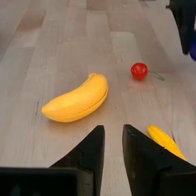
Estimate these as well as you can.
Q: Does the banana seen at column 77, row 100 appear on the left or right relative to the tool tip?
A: That's left.
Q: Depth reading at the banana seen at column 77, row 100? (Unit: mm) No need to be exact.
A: Depth: 205 millimetres.
